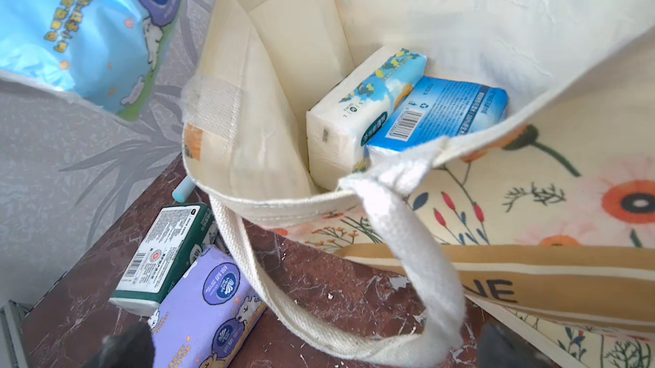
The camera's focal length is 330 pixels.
If this image were rotated 180 degrees, which side of the blue pack at 445,107 would the gripper be on, left or right?
A. left
B. right
Answer:
B.
Suppose a sheet of paper hides the photo's right half. Would most of the lilac tissue pack at 202,322 be hidden?
A. no
B. yes
Answer:
A.
Suppose the planner flips the frame vertically. Which side, right or left, holds the lilac tissue pack at 202,322?
A. left
B. right
Answer:
A.
